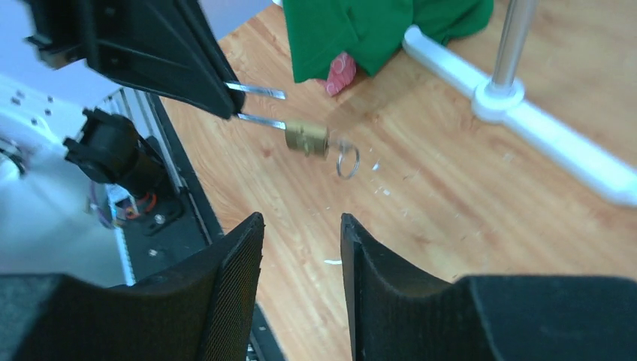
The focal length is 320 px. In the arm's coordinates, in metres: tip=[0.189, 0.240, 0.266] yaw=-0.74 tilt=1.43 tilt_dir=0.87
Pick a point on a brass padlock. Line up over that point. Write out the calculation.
Brass padlock: pixel (306, 134)
Spot straight below the gripper: (365, 313)
Error right in the picture ≈ -0.003 m
Error up in the picture ≈ 0.065 m
Picture right, in the arm's axes = (cos(yaw), sin(yaw)) = (cos(-0.74), sin(-0.74)) = (0.738, -0.674)
Picture up, in the arm's axes = (-sin(yaw), cos(yaw)) = (0.674, 0.738)
Move = error right · picture right + error up · picture up = -0.003 · (0.738, -0.674) + 0.065 · (0.674, 0.738) = (0.042, 0.050) m
New position = tip + move = (0.189, 0.240) + (0.042, 0.050) = (0.231, 0.290) m
Length of the move = √(0.042² + 0.050²) = 0.065 m
Lined up before the move (within 0.02 m)? 0.065 ≥ 0.02, so no
